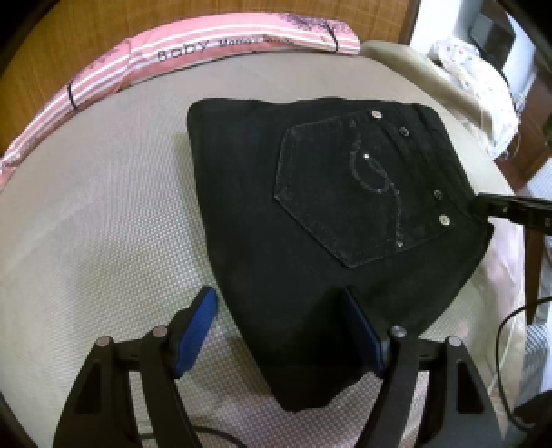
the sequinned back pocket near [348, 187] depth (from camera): 0.132 m.
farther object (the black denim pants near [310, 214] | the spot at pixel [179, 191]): The spot at pixel [179, 191].
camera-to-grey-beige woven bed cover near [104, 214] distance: 0.141 m.
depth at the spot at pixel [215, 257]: 0.113 m.
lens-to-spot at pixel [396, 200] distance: 0.133 m.
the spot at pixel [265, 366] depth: 0.092 m.
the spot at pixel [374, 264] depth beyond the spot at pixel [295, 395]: 0.028 m.
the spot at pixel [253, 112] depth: 0.148 m.
